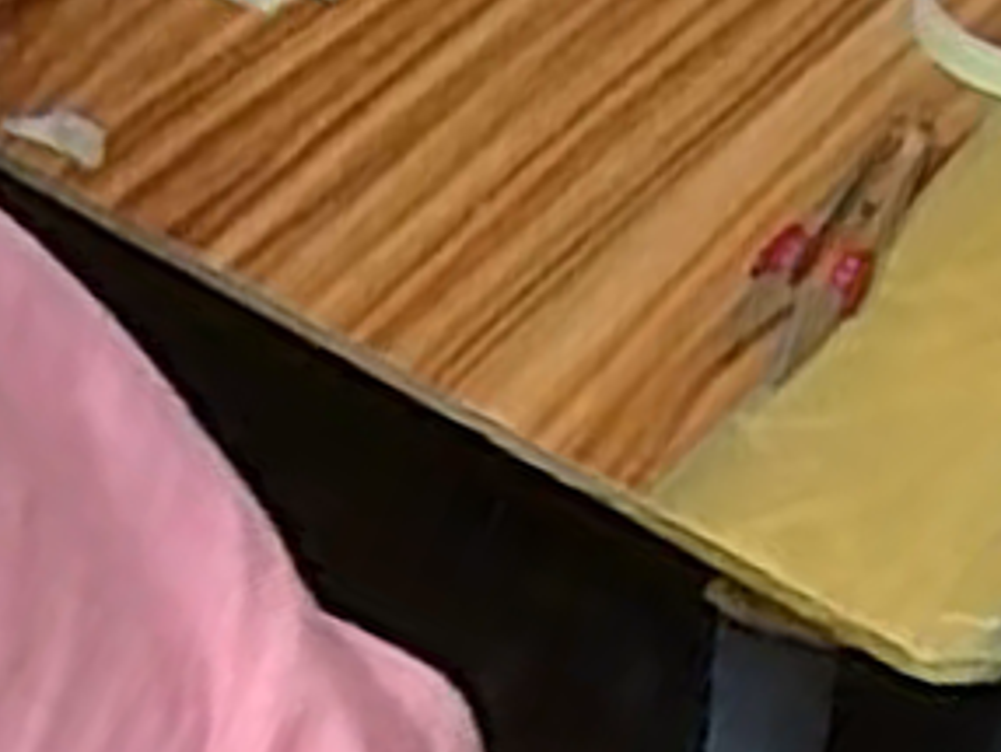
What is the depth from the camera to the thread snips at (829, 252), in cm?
61.9
